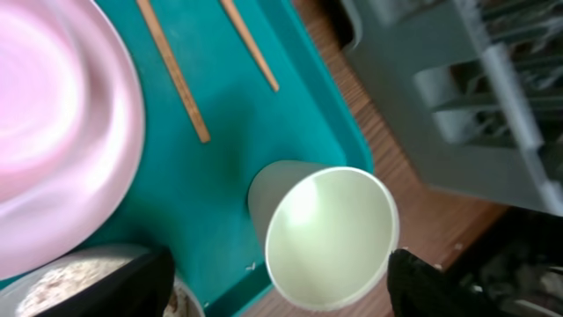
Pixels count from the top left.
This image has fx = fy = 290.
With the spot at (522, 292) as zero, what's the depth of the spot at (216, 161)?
-0.083 m
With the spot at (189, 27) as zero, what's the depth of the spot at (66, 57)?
-0.025 m
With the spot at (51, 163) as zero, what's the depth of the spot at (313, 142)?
0.064 m
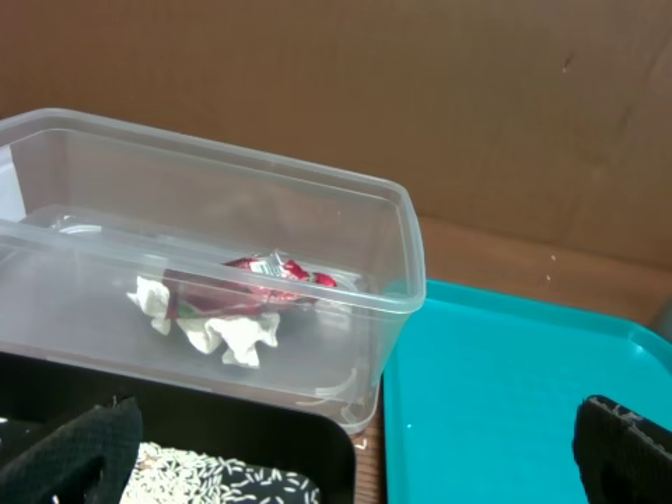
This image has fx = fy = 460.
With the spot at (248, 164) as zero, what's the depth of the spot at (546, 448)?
-0.087 m
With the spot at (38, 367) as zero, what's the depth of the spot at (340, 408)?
0.059 m
